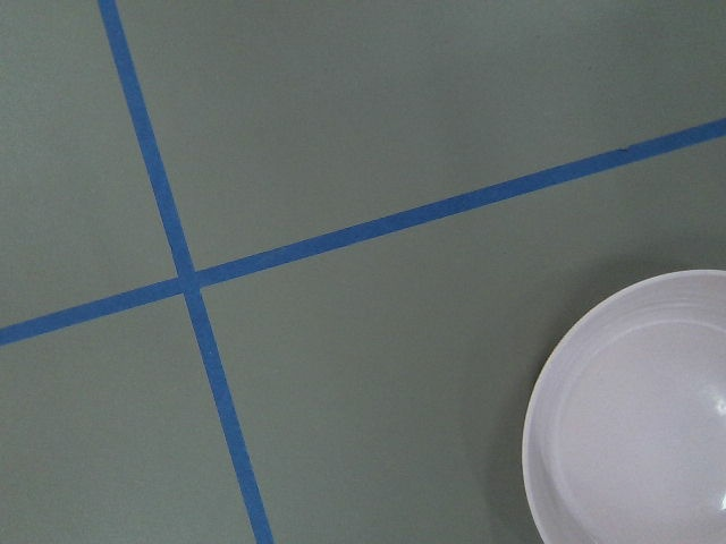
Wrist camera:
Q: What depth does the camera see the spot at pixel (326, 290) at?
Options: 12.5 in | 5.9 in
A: 12.5 in
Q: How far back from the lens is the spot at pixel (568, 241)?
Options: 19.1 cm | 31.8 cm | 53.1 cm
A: 31.8 cm
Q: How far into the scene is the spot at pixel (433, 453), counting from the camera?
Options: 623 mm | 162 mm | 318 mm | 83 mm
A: 318 mm
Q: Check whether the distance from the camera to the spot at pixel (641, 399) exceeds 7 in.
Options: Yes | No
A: Yes
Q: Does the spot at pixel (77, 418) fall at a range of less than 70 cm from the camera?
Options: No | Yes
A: Yes
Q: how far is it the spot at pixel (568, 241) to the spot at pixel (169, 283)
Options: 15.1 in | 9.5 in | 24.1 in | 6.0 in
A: 9.5 in
